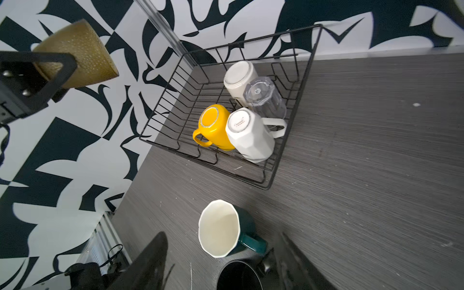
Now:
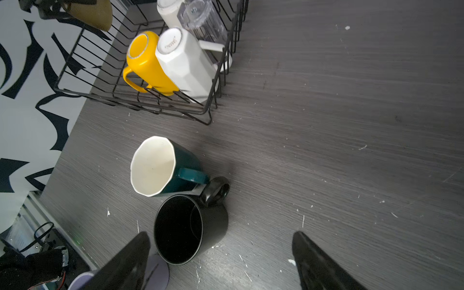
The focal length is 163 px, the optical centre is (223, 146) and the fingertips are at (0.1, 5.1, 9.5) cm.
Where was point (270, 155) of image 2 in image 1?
[329, 228]
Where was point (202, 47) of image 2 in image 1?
[264, 123]
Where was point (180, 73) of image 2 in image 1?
[245, 145]
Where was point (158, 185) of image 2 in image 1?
[223, 249]
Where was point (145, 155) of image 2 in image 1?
[213, 217]
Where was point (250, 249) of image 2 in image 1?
out of view
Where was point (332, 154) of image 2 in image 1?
[406, 244]
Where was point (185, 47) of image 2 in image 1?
[252, 128]
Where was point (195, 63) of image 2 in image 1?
[258, 138]
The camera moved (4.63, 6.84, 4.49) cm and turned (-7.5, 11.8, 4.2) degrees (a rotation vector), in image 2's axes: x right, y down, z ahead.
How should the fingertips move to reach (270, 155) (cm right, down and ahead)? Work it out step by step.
Same point in image 1: (329, 228)
Lens distortion: small, but non-square pixels can throw off triangulation
Depth ≈ 29.2 cm
Right of the camera = (x - centre x) * depth / focal length = (270 - 223) * 29.2 / 163 = 8.4 cm
Down from the camera = (y - centre y) * depth / focal length = (155 - 146) * 29.2 / 163 = 1.6 cm
From the fingertips = (right, down, depth) - fingertips = (8.4, 1.6, 29.2) - (0.1, 5.1, 9.5) = (8.3, -3.5, 19.7) cm
Between the fingers? no
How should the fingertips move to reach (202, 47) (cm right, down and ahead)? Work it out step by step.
Same point in image 1: (264, 123)
Lens distortion: small, but non-square pixels can throw off triangulation
Depth ≈ 26.7 cm
Right of the camera ≈ -3.4 cm
Down from the camera ≈ -15.1 cm
From the fingertips = (right, down, depth) - fingertips = (-3.4, -15.1, 26.7) - (0.1, 5.1, 9.5) = (-3.5, -20.2, 17.2) cm
Between the fingers? no
